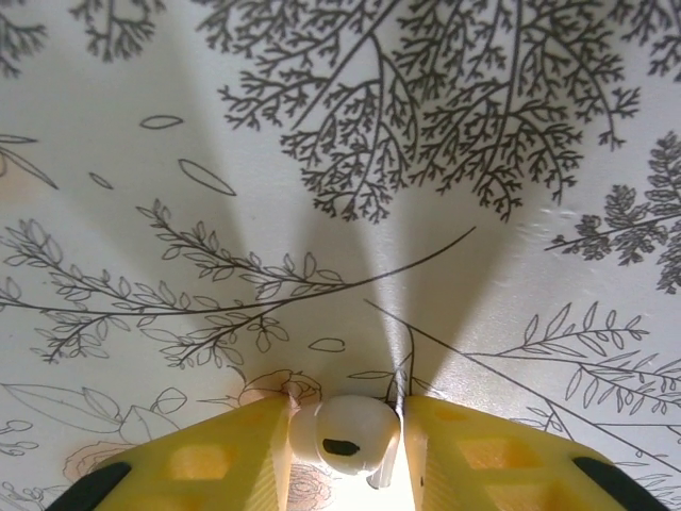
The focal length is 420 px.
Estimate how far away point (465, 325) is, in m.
0.077
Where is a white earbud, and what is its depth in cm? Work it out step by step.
Position in the image: (346, 431)
Endpoints: (340, 472), (348, 395)
Size in pixels = √((348 − 340)² + (472 − 395)²) = 77 px
True size ≈ 1.5 cm
Depth = focal length × true size / size in pixels = 420 × 1.5 / 77 = 8.2 cm
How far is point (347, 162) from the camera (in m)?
0.060
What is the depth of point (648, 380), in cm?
8.5
